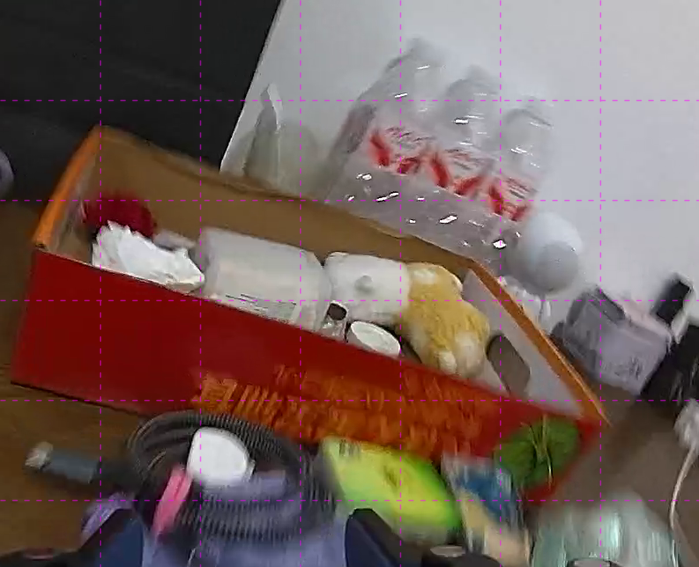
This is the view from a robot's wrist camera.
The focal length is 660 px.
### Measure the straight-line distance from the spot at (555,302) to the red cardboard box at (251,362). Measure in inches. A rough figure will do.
Approx. 21 inches

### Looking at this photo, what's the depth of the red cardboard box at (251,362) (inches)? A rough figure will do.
Approx. 11 inches

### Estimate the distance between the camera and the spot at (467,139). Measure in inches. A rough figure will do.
Approx. 23 inches

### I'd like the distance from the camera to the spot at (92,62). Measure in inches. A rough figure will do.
Approx. 17 inches

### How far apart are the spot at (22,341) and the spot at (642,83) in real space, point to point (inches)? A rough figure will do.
Approx. 25 inches

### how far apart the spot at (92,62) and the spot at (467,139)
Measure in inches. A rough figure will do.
Approx. 13 inches

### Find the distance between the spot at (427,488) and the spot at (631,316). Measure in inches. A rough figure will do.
Approx. 18 inches

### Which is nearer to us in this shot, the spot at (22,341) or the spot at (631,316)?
The spot at (22,341)

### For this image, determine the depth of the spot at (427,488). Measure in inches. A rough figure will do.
Approx. 12 inches

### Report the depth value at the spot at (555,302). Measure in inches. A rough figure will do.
Approx. 29 inches

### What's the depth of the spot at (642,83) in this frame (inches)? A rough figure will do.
Approx. 25 inches

